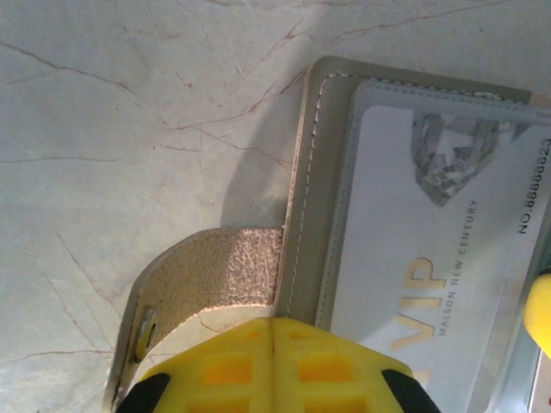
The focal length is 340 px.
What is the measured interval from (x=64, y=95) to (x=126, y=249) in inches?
1.48

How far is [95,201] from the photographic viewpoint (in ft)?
0.260

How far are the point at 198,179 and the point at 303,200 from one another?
0.026 m

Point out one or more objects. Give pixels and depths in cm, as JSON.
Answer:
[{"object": "card holder", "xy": [312, 190], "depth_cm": 7.9}, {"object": "whitish-grey card", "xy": [413, 259], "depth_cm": 8.4}, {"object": "small metal snap", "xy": [147, 330], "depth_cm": 6.7}]

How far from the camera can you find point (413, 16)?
0.081 metres

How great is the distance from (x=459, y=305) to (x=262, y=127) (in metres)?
0.069

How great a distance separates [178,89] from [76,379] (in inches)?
3.12

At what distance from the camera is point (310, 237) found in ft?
0.268

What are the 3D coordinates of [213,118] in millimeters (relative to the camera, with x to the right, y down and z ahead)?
(-13, -21, 79)

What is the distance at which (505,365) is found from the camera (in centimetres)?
9.7

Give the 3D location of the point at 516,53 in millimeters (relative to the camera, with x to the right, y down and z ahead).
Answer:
(64, -40, 87)

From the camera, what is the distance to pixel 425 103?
0.246 feet

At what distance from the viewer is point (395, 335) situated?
8.9cm

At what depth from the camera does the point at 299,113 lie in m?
0.082

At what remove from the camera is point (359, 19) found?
79mm
